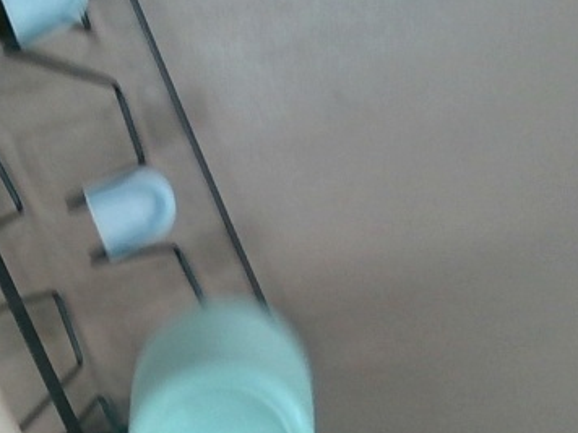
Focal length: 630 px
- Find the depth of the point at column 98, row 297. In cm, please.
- About 33.6 centimeters
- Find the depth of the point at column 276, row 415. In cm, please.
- About 18.9 centimeters
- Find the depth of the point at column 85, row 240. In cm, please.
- About 33.3 centimeters
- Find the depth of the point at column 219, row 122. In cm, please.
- About 32.7 centimeters
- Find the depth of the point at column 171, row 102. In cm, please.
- About 32.6 centimeters
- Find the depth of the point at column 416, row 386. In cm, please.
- About 34.0 centimeters
